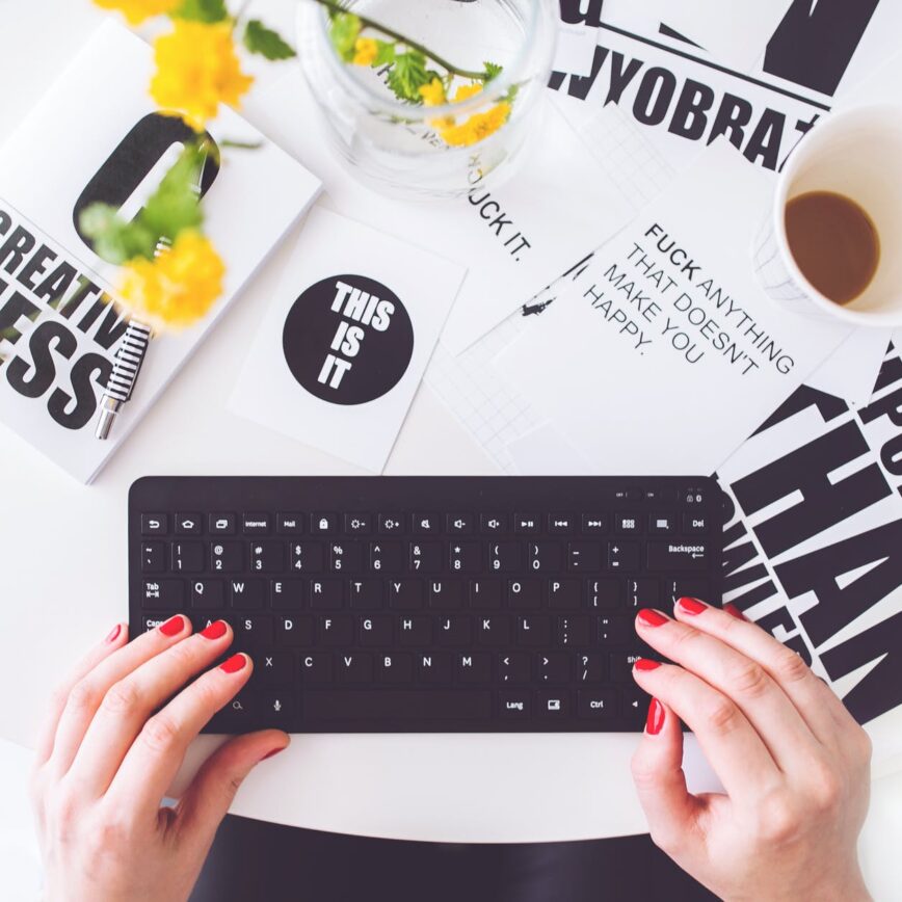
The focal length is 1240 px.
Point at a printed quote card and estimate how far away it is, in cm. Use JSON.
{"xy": [670, 335], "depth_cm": 52.8}
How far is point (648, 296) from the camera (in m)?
0.53
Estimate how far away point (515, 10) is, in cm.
48.6
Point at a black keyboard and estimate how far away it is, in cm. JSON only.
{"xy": [424, 592], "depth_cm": 51.1}
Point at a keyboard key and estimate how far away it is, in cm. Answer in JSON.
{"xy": [399, 706], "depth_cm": 50.8}
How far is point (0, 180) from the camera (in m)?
0.51
